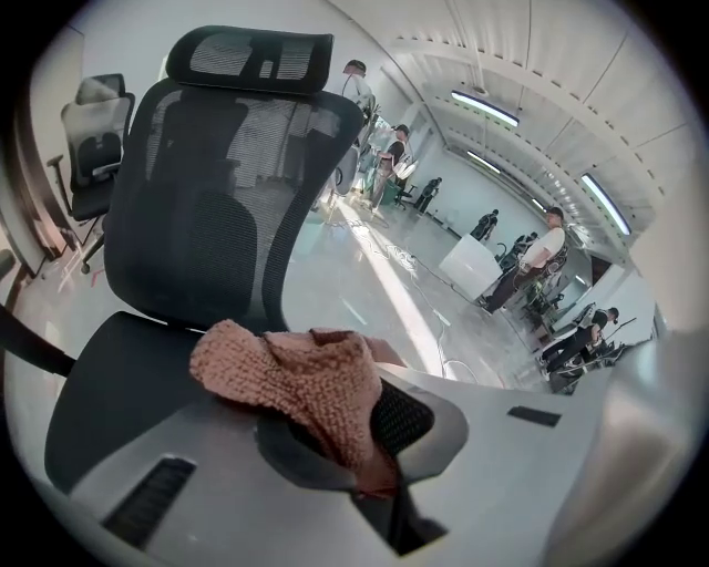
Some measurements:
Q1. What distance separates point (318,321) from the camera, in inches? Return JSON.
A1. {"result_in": 38.8}

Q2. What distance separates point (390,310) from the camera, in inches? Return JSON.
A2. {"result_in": 51.8}

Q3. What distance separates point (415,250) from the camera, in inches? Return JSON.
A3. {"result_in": 98.5}

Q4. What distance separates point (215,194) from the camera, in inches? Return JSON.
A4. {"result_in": 8.6}

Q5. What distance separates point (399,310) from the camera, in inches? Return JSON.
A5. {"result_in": 53.6}

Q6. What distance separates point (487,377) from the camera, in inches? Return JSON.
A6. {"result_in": 47.4}

